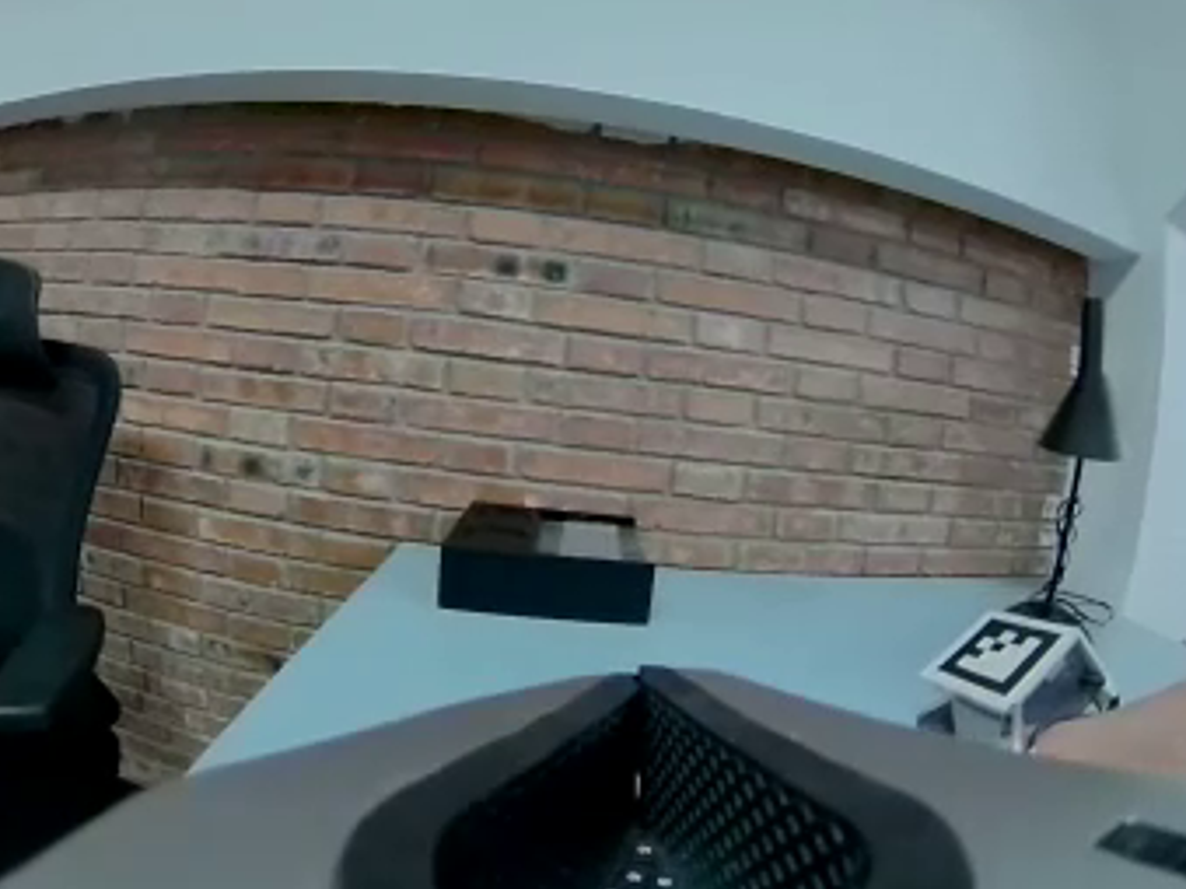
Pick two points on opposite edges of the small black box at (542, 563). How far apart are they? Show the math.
Actual span ≈ 24.2 cm
Edges: (441, 553), (653, 574)
Apparent span = √((653 - 441)² + (574 - 553)²) = 213 px
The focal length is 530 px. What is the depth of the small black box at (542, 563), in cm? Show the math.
Depth = focal length · actual span / apparent span = 530 · 24.2 / 213 = 60.2 cm
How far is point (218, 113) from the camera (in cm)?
66.2
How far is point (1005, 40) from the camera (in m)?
0.677
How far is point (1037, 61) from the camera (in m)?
0.687
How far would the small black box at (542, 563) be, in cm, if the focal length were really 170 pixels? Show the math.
Depth = focal length · actual span / apparent span = 170 · 24.2 / 213 = 19.3 cm
